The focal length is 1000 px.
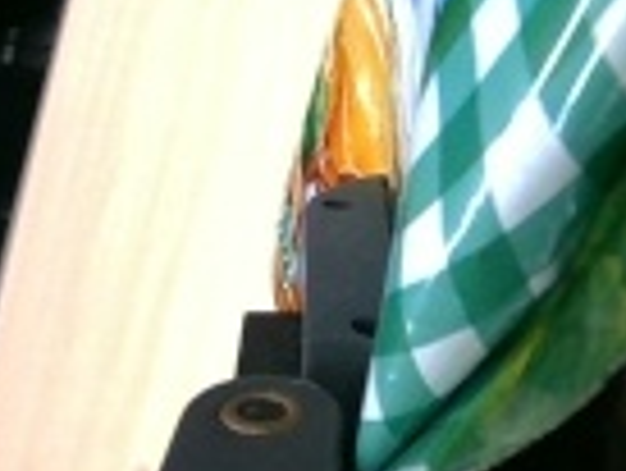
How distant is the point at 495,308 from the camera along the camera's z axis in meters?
0.064

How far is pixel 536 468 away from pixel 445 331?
2.5 centimetres

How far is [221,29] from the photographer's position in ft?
1.379

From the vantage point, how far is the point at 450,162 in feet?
0.213

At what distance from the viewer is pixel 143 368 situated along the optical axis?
0.440 m

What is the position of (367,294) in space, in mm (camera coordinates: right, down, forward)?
(5, 6, 94)

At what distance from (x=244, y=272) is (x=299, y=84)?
7.4cm

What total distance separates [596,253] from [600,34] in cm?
1.5

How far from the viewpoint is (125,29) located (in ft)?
1.635

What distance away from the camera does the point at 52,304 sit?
531 mm

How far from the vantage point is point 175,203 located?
43.3 centimetres

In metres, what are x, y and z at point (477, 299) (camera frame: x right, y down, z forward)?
(0.011, 0.004, 0.064)

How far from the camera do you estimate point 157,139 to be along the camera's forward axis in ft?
1.499

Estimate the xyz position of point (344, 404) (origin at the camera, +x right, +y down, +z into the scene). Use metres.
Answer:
(0.003, 0.015, 0.085)

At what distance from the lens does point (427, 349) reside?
6.8 cm
